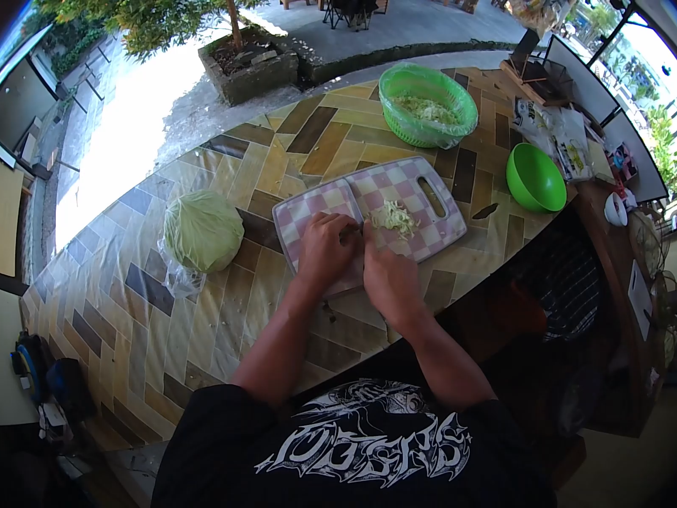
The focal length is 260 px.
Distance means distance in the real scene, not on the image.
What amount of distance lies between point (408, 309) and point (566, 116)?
109.5 centimetres

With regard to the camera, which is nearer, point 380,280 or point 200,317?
point 380,280

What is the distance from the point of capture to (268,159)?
1.751ft

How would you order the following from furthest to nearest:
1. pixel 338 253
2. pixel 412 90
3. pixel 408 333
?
pixel 412 90
pixel 338 253
pixel 408 333

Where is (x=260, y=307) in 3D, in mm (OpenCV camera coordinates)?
(-141, 96, 450)

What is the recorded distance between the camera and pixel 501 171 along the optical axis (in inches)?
22.18

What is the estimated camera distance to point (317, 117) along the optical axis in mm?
574

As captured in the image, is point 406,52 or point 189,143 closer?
point 189,143

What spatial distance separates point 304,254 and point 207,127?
2033mm

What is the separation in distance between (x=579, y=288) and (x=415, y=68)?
0.94 m

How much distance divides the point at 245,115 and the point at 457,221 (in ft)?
6.62

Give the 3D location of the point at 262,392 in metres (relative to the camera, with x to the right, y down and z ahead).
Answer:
(-0.116, 0.209, 0.343)

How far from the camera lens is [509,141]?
608mm

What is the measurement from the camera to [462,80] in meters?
0.67

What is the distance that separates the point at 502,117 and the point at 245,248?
2.723 feet

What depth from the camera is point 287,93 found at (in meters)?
1.95

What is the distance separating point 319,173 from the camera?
0.53m

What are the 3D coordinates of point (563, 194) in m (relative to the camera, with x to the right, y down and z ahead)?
(0.563, -0.145, 0.456)

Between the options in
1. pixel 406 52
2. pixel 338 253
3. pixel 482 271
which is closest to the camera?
pixel 338 253

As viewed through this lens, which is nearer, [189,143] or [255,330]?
[255,330]

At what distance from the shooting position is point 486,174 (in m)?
0.56

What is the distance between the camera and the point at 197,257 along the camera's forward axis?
0.38 metres

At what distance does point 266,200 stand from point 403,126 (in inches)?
12.40
